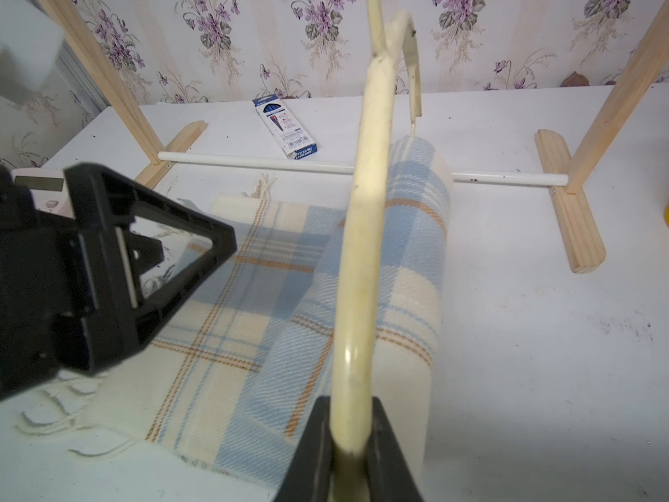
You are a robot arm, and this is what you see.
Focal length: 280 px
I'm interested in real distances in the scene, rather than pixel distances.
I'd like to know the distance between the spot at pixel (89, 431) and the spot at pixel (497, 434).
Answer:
about 13.5 inches
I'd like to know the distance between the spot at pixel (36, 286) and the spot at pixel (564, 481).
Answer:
about 12.1 inches
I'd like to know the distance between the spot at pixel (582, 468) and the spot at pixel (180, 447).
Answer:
about 11.8 inches
